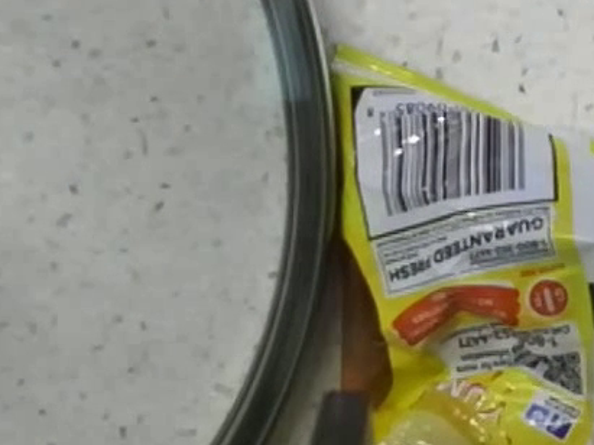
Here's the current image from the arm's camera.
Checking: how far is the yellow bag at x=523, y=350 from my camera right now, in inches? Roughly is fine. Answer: 9in
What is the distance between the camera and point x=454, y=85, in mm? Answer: 250mm
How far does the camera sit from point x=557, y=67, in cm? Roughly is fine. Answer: 25cm
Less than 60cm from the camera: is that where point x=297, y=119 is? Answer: yep
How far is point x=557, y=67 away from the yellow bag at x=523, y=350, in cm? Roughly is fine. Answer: 7cm
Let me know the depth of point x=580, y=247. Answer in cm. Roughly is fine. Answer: 20cm
